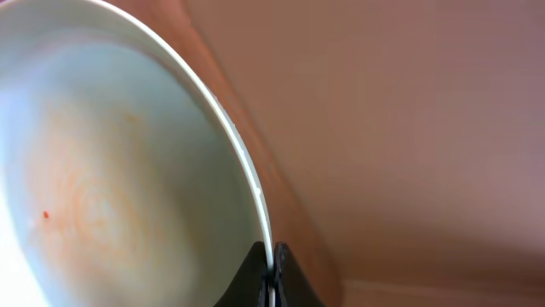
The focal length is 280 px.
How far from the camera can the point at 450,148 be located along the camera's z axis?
467 millimetres

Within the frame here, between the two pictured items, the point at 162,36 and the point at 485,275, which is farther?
the point at 485,275

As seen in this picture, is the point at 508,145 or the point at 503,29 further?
the point at 508,145

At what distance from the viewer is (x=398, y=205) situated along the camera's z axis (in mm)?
597

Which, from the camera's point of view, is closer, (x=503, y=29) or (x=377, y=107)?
(x=503, y=29)

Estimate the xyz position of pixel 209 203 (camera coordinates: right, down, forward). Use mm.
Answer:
(-23, 19, 104)

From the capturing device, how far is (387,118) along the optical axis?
0.463 metres

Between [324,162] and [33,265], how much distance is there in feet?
1.606

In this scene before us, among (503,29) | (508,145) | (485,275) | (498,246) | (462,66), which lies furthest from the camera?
(485,275)

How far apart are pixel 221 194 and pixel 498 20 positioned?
412 millimetres

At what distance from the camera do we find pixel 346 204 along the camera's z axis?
25.24 inches

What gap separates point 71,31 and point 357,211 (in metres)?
0.640

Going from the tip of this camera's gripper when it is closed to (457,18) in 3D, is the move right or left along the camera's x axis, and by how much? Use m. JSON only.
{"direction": "right", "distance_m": 0.235}

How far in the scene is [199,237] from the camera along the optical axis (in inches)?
4.26

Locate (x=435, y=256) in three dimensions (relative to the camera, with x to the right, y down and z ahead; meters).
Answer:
(0.410, 0.257, 0.679)

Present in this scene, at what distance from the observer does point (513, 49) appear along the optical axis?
0.347 m

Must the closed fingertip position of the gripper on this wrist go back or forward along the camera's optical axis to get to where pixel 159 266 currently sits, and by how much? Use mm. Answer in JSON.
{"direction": "forward", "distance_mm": 22}

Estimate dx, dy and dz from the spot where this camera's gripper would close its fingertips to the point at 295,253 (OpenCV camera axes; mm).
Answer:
(62, 207, 565)

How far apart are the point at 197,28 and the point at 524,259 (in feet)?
2.683

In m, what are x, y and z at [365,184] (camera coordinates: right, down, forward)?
(0.201, 0.068, 0.581)

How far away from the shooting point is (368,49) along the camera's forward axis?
0.398 metres

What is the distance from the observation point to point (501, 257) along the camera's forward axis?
613 millimetres

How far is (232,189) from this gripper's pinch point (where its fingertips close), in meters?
0.026

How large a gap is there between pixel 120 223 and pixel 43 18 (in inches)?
3.47

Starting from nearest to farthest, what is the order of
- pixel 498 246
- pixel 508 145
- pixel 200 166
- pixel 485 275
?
pixel 200 166, pixel 508 145, pixel 498 246, pixel 485 275

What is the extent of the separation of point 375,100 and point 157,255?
1.368ft

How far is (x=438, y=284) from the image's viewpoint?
76.0 cm
